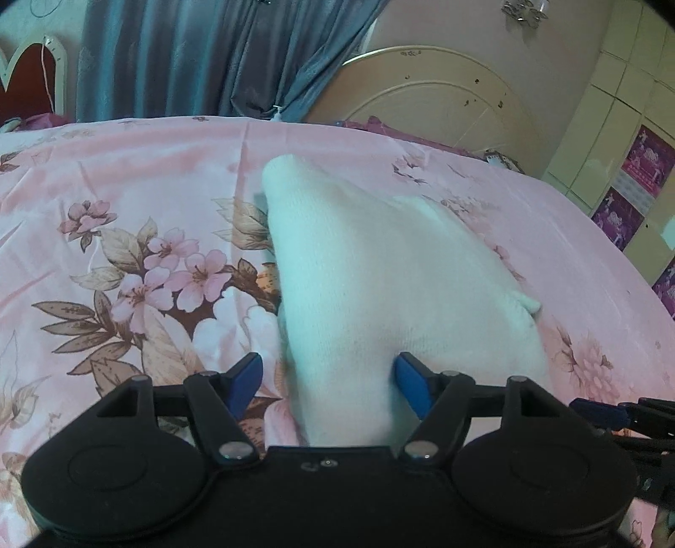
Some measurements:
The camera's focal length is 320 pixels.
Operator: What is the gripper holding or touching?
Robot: It seems to be touching or gripping the white fabric with a blue-padded finger.
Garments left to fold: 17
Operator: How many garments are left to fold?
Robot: There are 17 garments left to fold.
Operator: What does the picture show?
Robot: A black gripper with blue pads is in front of a white piece of fabric on a bed with a pink floral sheet, with a curtain and a headboard behind.
Operator: The pink floral bedsheet at pixel (126, 177) from pixel (398, 190), distance? Use centimeters. A rough figure will do. Just the number.
Robot: 30
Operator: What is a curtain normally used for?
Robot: It is used to cover a window and block light or give privacy.
